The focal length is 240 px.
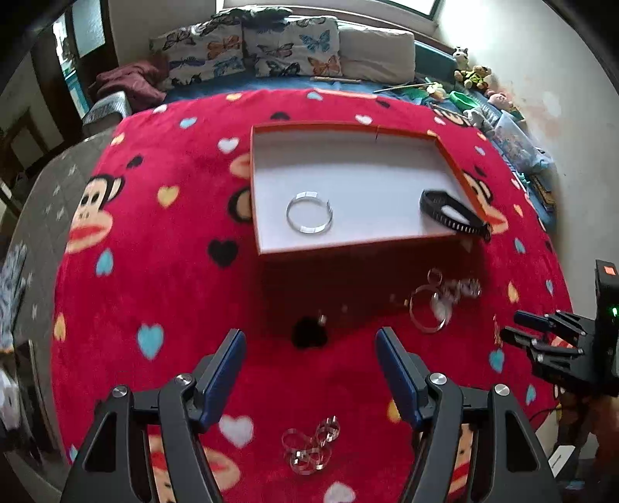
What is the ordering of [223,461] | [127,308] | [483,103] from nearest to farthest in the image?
[223,461], [127,308], [483,103]

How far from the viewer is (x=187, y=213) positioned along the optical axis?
238 millimetres

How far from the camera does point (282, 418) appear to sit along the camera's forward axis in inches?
6.73

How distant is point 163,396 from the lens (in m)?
0.06

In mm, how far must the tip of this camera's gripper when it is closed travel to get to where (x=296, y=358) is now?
78

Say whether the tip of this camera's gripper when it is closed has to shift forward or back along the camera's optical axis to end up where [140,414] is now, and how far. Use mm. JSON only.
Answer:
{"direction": "back", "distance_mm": 74}

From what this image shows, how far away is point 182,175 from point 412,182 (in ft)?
1.01

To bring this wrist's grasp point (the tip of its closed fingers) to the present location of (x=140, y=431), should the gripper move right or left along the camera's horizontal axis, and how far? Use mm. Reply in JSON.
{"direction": "left", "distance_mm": 61}

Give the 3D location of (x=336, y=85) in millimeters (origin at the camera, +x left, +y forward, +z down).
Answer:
(-149, 1038, -1029)

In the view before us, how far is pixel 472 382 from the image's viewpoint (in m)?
0.20

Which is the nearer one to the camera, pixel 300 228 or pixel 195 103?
pixel 300 228

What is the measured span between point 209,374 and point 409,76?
1.92m

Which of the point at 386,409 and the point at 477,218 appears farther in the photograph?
the point at 477,218

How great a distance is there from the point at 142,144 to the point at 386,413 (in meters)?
0.49

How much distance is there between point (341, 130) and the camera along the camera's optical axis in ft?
0.96

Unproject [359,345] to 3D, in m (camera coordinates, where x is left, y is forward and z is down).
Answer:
(-0.045, 0.205, 0.069)

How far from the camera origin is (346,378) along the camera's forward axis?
191 millimetres

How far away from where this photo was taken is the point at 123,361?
165 mm

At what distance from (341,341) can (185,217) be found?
0.686 ft

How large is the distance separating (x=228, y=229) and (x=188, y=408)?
20.0 centimetres

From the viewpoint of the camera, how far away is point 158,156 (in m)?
0.27

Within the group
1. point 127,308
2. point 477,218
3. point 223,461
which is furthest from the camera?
point 477,218

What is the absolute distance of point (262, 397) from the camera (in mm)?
177

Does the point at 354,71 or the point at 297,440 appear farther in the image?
the point at 354,71

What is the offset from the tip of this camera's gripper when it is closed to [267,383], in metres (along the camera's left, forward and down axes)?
(0.036, 0.052, 0.062)

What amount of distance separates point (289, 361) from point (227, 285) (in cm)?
9.0

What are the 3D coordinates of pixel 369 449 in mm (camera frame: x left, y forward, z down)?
(-53, 165, 162)
